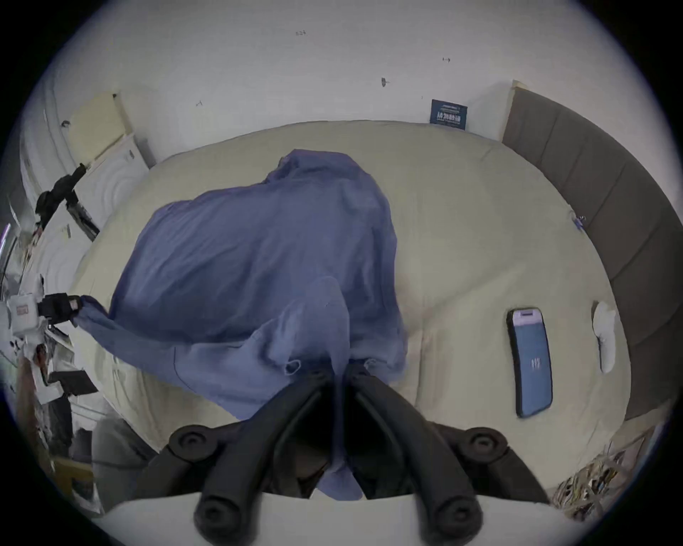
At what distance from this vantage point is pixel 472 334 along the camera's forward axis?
8.43 inches

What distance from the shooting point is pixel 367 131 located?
2.011ft

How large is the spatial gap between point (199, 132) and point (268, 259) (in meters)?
1.243

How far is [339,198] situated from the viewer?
1.101 ft

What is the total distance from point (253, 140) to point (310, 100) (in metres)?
0.339

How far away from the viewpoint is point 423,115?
27.73 inches

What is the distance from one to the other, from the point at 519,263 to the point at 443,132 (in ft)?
2.163

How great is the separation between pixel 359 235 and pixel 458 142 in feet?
2.051

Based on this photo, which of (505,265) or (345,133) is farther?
(345,133)

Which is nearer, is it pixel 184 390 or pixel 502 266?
pixel 184 390

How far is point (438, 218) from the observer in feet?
1.056

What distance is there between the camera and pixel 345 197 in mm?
333

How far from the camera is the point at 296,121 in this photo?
800 mm

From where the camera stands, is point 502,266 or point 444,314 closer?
point 444,314

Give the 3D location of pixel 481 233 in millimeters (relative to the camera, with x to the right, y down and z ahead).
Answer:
(244, -71, 296)

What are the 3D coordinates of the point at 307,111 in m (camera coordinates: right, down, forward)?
(-0.164, -0.779, 0.759)

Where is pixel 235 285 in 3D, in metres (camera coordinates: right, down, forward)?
(-0.153, 0.018, 0.266)

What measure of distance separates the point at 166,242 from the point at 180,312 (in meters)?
0.216

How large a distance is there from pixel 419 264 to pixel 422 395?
173mm

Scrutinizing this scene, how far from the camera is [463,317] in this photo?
8.94 inches

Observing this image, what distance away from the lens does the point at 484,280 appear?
0.249 metres

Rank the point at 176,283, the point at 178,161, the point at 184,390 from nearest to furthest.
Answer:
the point at 184,390 < the point at 176,283 < the point at 178,161

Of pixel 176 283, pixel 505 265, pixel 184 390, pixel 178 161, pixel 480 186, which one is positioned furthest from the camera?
pixel 178 161
